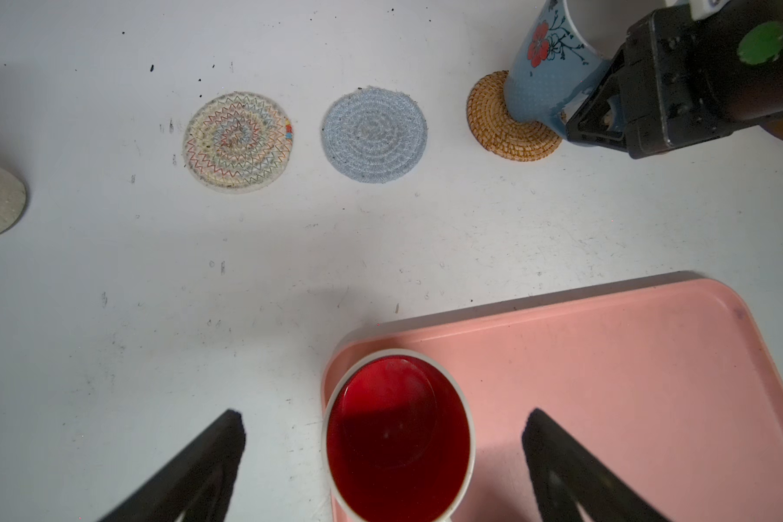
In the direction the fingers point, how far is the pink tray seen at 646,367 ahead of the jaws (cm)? 12.4 cm.
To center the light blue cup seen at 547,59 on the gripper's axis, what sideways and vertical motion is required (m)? 0.132 m to the right, 0.114 m up.
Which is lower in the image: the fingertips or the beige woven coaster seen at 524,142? The fingertips.
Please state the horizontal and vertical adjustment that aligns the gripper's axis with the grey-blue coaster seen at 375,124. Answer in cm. 0.5 cm to the left, 6.5 cm up.
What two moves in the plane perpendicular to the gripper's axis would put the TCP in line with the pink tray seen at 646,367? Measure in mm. 231 mm to the right, 108 mm down.
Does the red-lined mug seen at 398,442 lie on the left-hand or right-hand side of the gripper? Right.
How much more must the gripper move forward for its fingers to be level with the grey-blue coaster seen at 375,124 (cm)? 26.4 cm.
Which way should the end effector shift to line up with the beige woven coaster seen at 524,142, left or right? Right.
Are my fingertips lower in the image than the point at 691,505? No.
